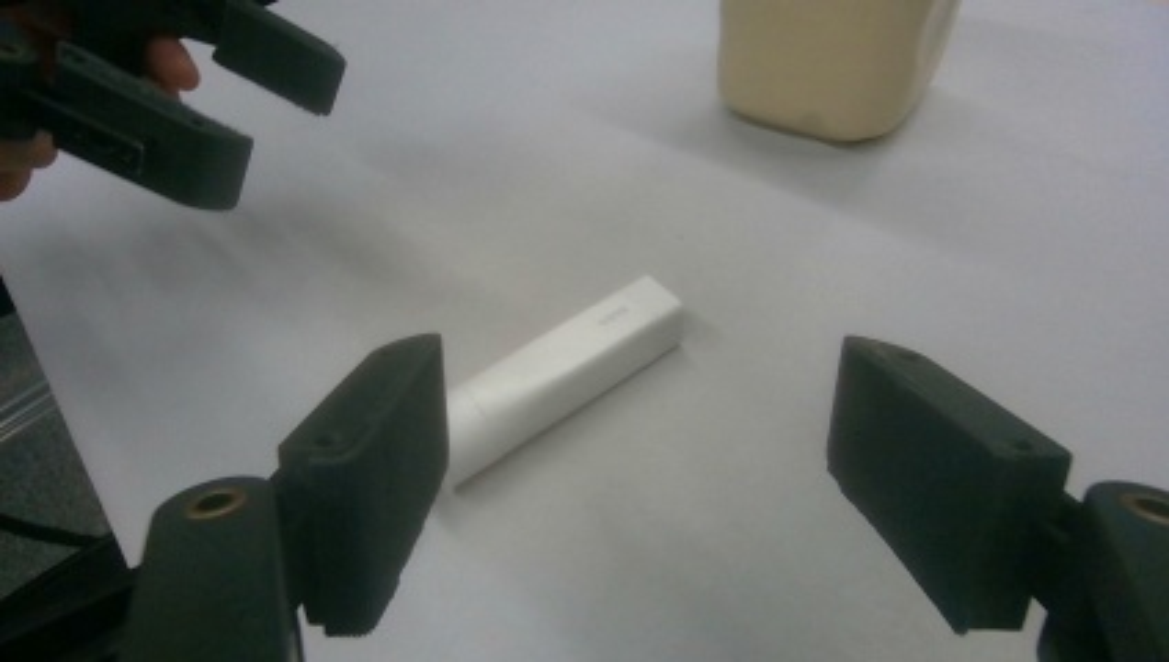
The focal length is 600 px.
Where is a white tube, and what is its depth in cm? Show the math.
Location: (505, 406)
Edge pixels: (530, 343), (573, 410)
Size in pixels = sqrt((573 - 530)^2 + (410 - 343)^2) = 80 px
Actual size: about 2.4 cm
Distance from the camera = focal length * actual size / size in pixels = 600 * 2.4 / 80 = 18.0 cm
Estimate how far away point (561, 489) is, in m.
0.172
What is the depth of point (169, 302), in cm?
24.2
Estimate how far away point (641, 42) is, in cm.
34.7
